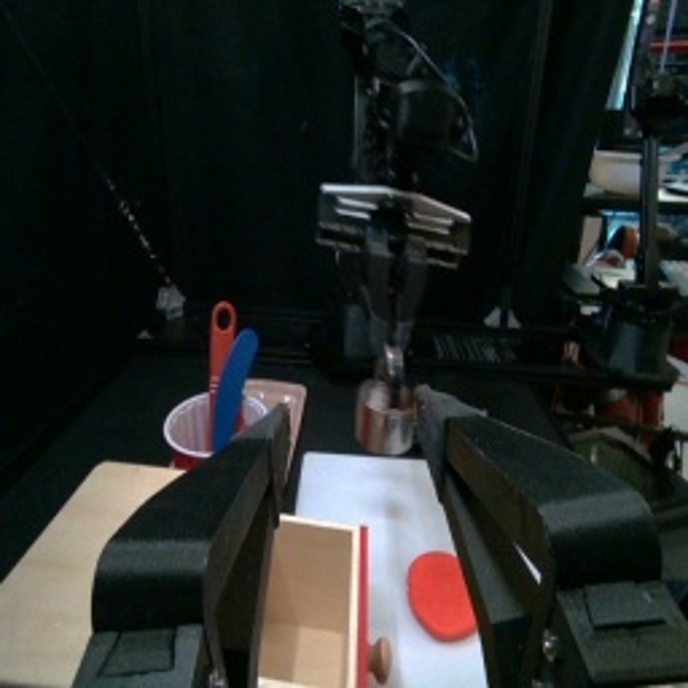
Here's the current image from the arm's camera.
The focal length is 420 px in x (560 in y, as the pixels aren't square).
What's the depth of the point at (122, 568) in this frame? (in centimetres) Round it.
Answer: The point at (122, 568) sits about 6 centimetres away.
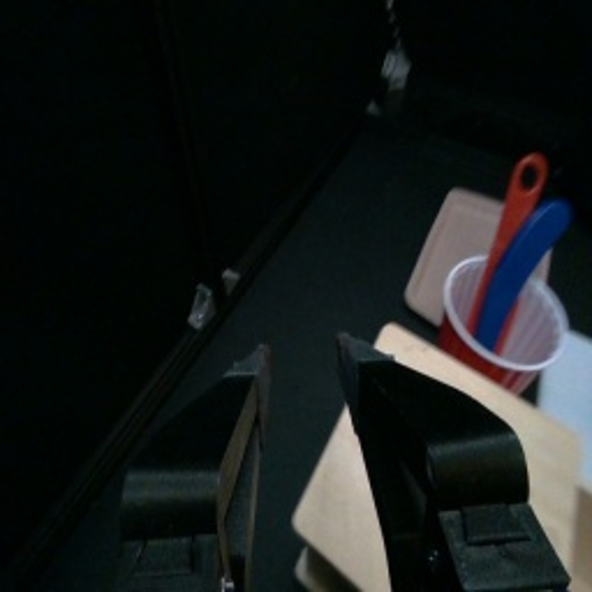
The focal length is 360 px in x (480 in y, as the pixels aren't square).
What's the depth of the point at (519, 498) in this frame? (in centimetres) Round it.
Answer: The point at (519, 498) sits about 6 centimetres away.
